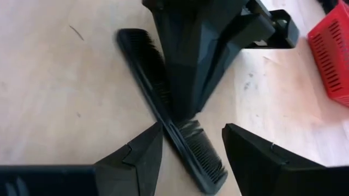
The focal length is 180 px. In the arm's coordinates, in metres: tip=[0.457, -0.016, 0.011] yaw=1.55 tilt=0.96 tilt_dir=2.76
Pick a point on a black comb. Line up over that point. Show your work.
Black comb: pixel (158, 87)
Spot straight below the gripper: (189, 132)
Error right in the picture ≈ -0.024 m
Error up in the picture ≈ 0.026 m
Picture right, in the arm's axes = (cos(yaw), sin(yaw)) = (cos(1.55), sin(1.55)) = (0.021, 1.000)
Picture up, in the arm's axes = (-sin(yaw), cos(yaw)) = (-1.000, 0.021)
Move = error right × picture right + error up × picture up = -0.024 × (0.021, 1.000) + 0.026 × (-1.000, 0.021) = (-0.027, -0.023) m
Target = tip + move = (0.457, -0.016) + (-0.027, -0.023) = (0.430, -0.039) m
Length of the move = √((-0.027)² + (-0.023)²) = 0.035 m
Lined up before the move (within 0.02 m)? 0.035 ≥ 0.02, so no
